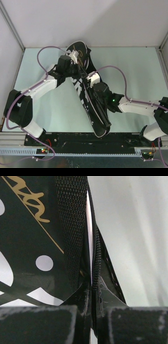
### Can you tell how far the black webbing strap @ (74, 218) is from the camera?
A: 6 centimetres
B: 9 centimetres
C: 4 centimetres
D: 14 centimetres
D

### What's the camera's distance to pixel (98, 201)?
A: 17 centimetres
B: 35 centimetres
B

### Find the depth of pixel (100, 224).
A: 17 centimetres
B: 35 centimetres
C: 8 centimetres
B

### need distance pixel (146, 322) to pixel (130, 222)
A: 41 centimetres
B: 81 centimetres
A

### Which one is more distant from the lens: pixel (141, 281) or pixel (146, 322)?
A: pixel (146, 322)
B: pixel (141, 281)
B

